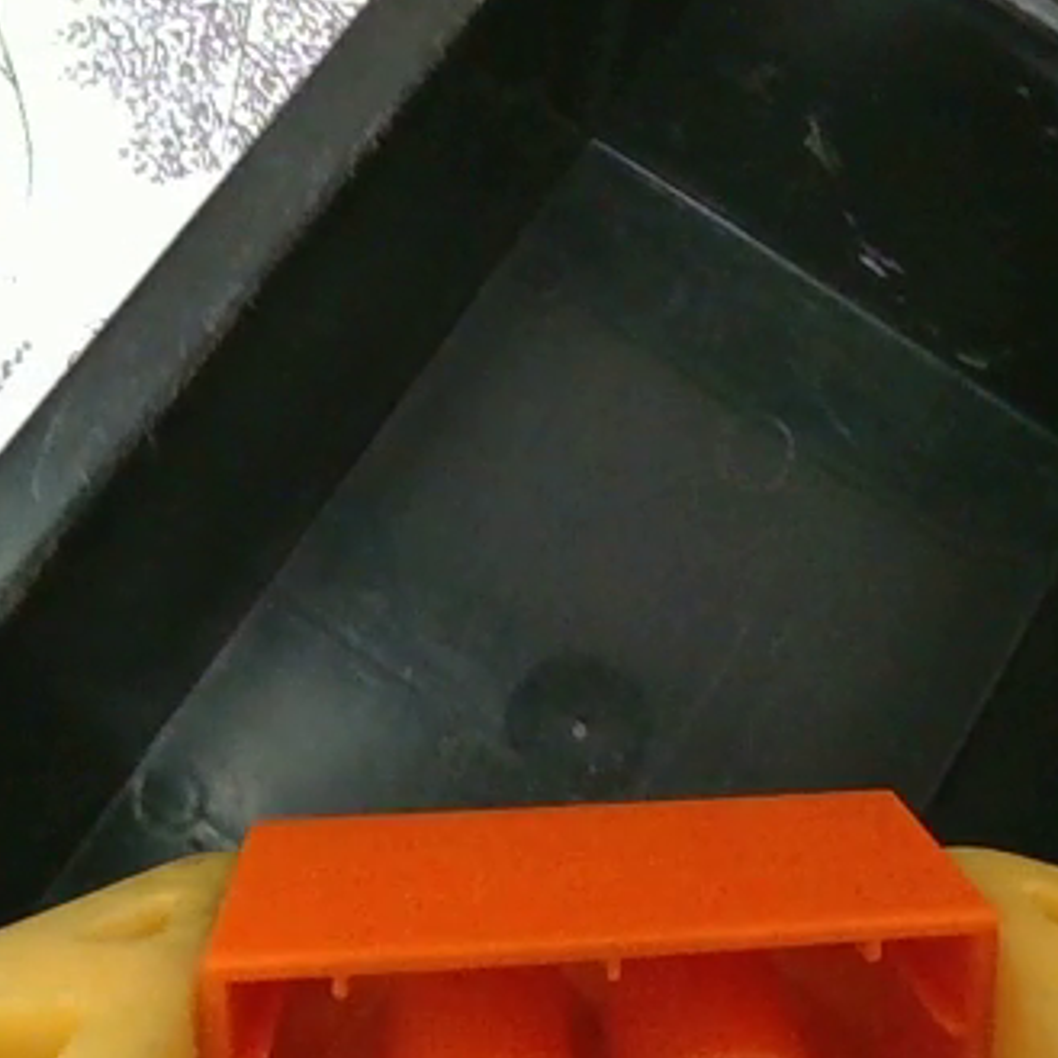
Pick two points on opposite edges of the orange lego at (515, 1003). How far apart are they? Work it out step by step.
Real size: about 4.8 cm
Endpoints: (200, 1003), (992, 1003)
Size in the image = 992 - 200 = 792 px
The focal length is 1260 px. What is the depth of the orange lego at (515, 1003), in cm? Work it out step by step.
Distance from the camera = focal length * real size / size in the image = 1260 * 4.8 / 792 = 7.6 cm
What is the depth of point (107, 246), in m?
0.19
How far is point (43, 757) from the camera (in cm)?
13.8
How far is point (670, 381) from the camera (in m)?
0.19
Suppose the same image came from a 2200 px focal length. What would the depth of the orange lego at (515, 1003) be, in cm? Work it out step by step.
Distance from the camera = focal length * real size / size in the image = 2200 * 4.8 / 792 = 13.3 cm
